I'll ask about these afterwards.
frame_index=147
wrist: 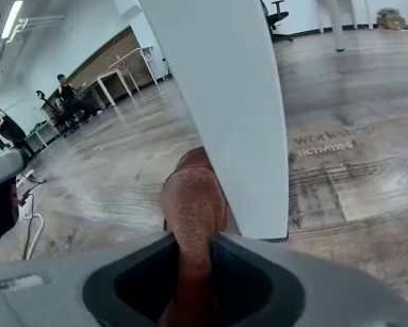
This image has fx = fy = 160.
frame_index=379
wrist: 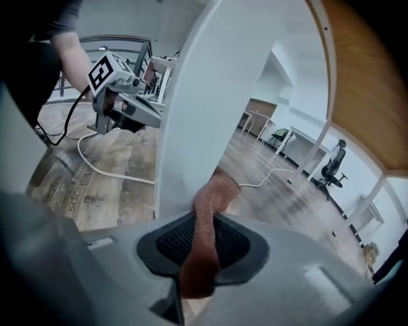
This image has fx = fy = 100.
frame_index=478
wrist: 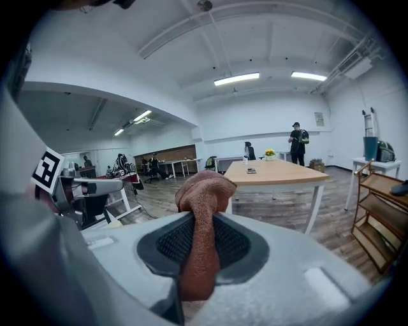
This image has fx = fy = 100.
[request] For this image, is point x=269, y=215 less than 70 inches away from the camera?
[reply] yep
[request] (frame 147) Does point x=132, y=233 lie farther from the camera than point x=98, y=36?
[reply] nope
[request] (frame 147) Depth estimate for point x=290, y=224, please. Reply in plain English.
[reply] I'd say 6.9 inches.
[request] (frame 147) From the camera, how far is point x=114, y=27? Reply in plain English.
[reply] It's 94.6 inches away.
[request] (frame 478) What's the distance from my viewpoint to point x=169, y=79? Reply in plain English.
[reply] It's about 83.2 inches away.
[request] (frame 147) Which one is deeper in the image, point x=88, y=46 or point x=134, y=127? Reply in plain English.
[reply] I'd go with point x=88, y=46.
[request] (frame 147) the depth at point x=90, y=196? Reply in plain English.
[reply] Its depth is about 15.6 inches.
